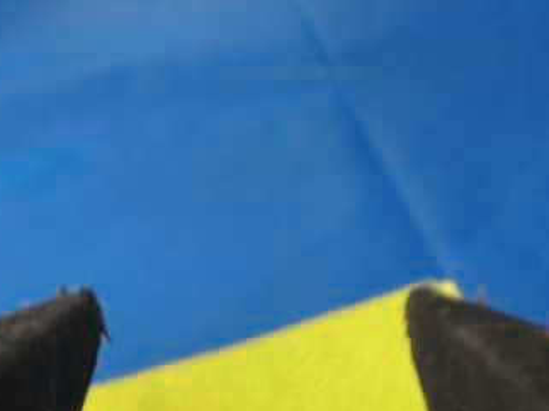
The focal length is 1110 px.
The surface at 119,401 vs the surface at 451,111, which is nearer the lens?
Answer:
The surface at 119,401
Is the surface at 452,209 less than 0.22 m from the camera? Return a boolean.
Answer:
False
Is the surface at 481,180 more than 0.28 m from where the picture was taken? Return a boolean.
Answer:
True
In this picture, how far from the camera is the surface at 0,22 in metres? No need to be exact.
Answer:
0.60 m
